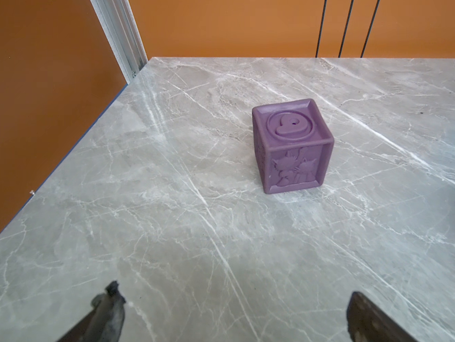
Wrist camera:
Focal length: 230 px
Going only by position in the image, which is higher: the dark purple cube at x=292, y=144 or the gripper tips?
the dark purple cube at x=292, y=144
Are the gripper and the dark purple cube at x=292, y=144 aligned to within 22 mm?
no
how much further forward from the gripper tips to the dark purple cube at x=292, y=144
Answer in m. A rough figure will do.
0.10 m
